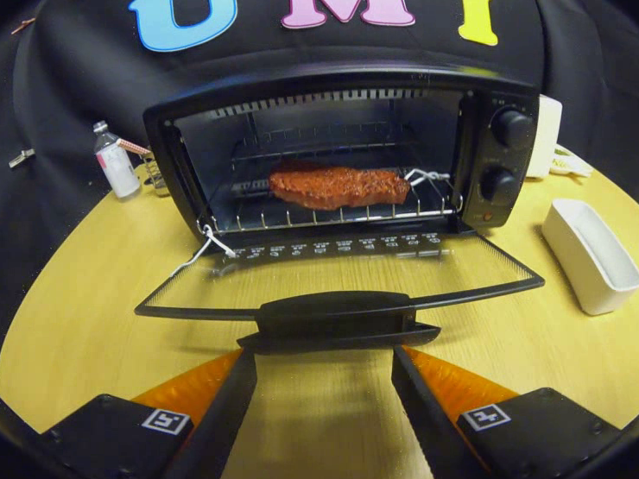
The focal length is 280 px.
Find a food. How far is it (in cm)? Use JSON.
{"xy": [317, 185], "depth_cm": 24.8}
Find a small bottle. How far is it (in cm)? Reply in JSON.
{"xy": [114, 160], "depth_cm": 43.0}
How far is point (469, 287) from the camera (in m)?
0.223
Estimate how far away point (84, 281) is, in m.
0.289
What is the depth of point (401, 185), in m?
0.244
